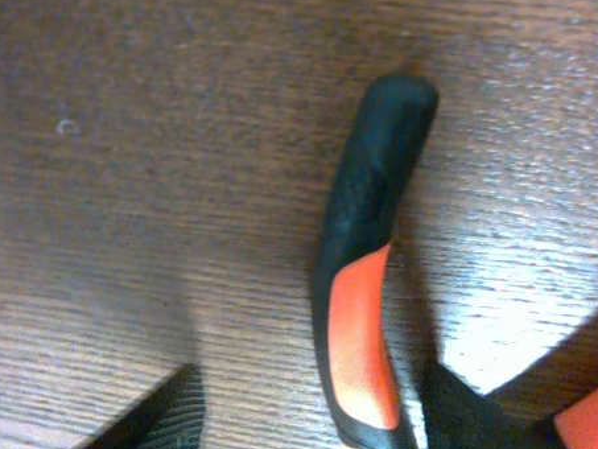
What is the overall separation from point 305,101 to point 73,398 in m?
0.093

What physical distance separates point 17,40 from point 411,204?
0.080 m

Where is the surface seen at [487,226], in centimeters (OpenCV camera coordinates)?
(3.7, 0.0, 8.2)

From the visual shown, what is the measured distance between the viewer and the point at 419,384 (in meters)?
0.095

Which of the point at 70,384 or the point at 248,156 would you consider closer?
the point at 248,156

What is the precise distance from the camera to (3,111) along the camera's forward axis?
86 mm

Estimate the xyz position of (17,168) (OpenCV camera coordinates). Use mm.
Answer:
(-58, -12, 90)

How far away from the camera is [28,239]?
9.5 centimetres

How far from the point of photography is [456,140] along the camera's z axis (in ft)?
0.255

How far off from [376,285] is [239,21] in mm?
54

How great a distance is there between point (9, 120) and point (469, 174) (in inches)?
3.57

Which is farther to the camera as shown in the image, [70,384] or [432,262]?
[70,384]

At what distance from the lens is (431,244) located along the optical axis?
8.5cm

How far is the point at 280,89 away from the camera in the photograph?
0.258ft

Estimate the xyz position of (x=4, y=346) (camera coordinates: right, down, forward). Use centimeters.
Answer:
(-7.2, 3.0, 10.5)

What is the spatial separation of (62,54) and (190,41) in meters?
0.025

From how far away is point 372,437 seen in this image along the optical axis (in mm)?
86

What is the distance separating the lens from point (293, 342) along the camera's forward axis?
0.313 ft

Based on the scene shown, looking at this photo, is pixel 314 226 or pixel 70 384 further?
pixel 70 384

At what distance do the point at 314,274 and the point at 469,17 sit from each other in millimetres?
53

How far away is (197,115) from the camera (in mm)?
82
